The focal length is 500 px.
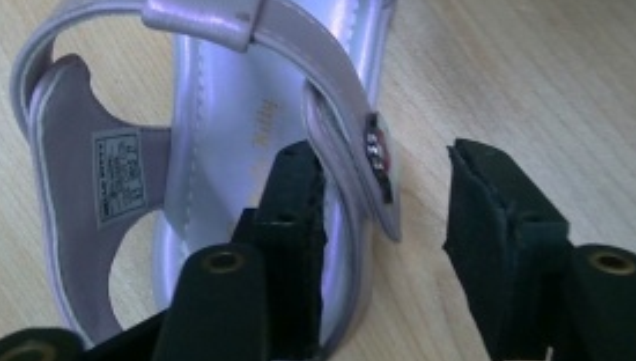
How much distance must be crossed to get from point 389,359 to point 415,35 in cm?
9.1

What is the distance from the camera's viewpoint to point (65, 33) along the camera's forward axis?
5.75 inches

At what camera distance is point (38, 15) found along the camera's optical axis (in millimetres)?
147

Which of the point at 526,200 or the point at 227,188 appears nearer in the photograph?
the point at 526,200

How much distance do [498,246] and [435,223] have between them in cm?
6.4

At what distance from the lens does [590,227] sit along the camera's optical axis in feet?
0.448

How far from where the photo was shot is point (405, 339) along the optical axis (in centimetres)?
14.1

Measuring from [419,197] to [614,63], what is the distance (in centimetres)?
6.6

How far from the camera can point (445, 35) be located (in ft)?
0.451

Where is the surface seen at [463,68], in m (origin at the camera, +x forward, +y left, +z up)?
(0.137, -0.041, 0.032)

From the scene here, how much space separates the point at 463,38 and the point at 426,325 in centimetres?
8.1

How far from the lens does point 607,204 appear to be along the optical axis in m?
0.136

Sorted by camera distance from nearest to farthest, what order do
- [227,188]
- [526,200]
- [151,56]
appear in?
[526,200] → [227,188] → [151,56]

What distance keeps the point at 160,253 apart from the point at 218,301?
0.074 meters

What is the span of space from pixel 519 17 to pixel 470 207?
0.247ft

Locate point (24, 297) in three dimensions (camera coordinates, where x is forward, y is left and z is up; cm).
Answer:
(15.0, 8.3, -3.3)

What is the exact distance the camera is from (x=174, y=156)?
12.4 cm

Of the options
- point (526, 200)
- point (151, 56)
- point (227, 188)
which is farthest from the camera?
point (151, 56)

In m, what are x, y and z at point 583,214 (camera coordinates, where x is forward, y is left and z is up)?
(0.136, -0.074, -0.009)

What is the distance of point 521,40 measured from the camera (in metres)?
0.136

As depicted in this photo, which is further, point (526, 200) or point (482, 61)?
point (482, 61)

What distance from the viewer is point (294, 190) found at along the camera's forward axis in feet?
0.269
